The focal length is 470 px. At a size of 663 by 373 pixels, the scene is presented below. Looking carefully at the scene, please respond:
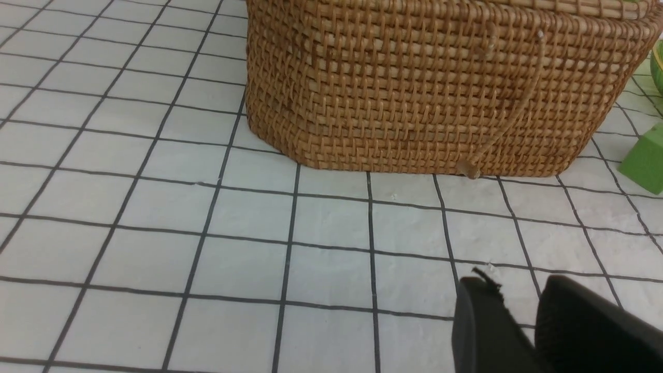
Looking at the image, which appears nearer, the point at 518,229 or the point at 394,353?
the point at 394,353

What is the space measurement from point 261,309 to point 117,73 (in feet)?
0.756

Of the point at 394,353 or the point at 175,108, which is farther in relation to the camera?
the point at 175,108

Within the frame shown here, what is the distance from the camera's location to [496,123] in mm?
298

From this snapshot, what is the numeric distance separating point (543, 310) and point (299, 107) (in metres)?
0.203

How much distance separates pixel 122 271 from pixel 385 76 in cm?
17.4

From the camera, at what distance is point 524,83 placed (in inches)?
10.98

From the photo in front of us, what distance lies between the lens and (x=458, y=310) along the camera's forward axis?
4.52 inches

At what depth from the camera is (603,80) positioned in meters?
0.287

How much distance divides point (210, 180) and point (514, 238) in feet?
0.632

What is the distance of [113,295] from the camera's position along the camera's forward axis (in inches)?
8.87

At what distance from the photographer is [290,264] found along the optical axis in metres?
0.252

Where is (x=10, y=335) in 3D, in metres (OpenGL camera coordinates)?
(-0.142, -0.063, -0.205)

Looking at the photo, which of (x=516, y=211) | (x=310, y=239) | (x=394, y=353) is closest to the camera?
(x=394, y=353)

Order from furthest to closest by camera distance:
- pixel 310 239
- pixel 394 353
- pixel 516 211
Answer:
1. pixel 516 211
2. pixel 310 239
3. pixel 394 353

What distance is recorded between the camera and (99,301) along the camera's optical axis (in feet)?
0.729

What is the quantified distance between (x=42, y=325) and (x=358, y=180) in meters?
0.189

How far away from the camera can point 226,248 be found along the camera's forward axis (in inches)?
10.00

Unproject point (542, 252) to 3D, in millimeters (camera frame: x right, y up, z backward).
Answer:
(127, -37, -288)

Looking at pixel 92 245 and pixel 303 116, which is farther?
pixel 303 116

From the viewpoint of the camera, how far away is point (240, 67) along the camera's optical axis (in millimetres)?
387

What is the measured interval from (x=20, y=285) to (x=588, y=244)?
12.56 inches

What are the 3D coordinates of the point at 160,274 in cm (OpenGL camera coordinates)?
(-8.8, -4.2, -23.7)
